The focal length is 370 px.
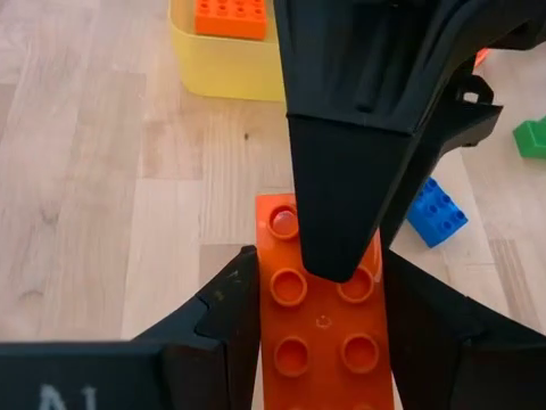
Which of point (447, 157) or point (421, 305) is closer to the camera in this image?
point (421, 305)

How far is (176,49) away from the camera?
0.268 metres

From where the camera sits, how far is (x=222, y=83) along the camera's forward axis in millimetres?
296

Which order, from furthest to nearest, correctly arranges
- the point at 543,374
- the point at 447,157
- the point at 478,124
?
the point at 447,157, the point at 478,124, the point at 543,374

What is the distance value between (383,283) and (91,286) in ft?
0.662

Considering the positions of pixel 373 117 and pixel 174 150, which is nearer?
pixel 373 117

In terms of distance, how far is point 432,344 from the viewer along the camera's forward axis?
6.7 centimetres

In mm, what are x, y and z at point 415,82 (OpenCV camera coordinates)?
(27, -23, 70)

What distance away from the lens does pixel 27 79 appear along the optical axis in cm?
28.7

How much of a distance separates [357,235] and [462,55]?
4.2 cm

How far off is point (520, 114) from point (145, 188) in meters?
0.376

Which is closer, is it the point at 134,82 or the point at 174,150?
the point at 174,150

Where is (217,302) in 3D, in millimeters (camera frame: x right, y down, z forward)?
(-11, 19, 72)

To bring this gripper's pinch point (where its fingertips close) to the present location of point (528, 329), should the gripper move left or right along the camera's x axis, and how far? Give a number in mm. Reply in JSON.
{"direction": "right", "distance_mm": 30}

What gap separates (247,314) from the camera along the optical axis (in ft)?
0.244

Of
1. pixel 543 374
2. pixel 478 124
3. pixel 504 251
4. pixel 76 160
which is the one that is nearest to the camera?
pixel 543 374

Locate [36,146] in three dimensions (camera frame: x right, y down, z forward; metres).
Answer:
(-0.168, -0.042, 0.265)

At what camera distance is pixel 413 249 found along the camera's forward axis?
283 millimetres

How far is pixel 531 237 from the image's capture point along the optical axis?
0.309 meters

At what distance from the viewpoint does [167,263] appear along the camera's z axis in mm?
246

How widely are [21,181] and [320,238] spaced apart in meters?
0.248

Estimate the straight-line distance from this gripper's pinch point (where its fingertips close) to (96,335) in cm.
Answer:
17.2

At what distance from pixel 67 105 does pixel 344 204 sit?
27.6cm

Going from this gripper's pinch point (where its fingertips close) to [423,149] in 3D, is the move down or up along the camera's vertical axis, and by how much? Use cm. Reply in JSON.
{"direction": "up", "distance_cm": 3.9}

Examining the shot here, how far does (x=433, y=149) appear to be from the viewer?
12.0 centimetres

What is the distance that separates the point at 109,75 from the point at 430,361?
0.315 meters

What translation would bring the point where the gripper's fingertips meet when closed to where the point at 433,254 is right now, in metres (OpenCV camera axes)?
(0.113, 0.019, 0.176)
